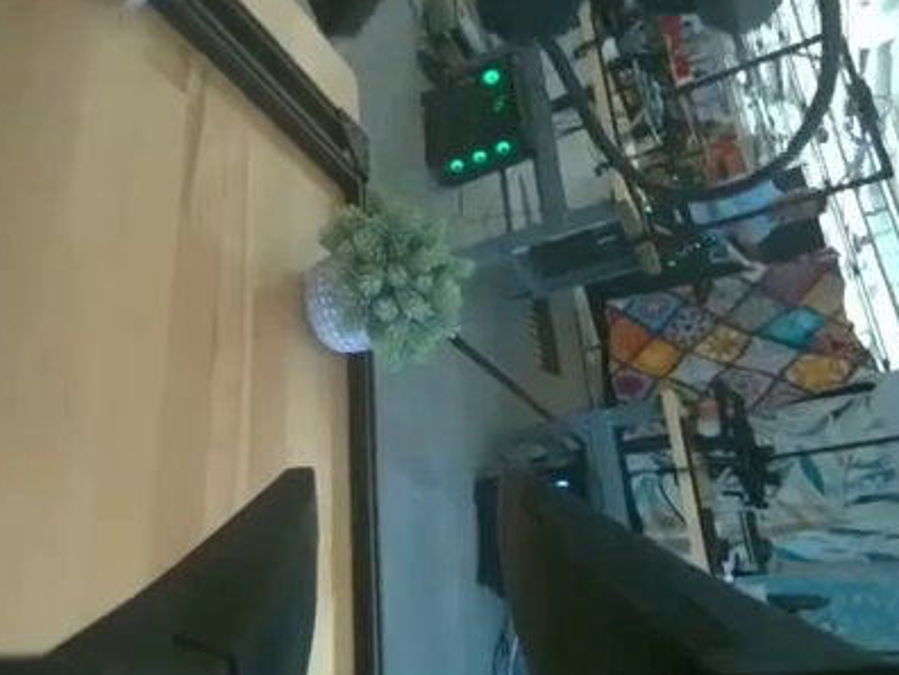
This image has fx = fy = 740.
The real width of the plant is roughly 0.102 m.
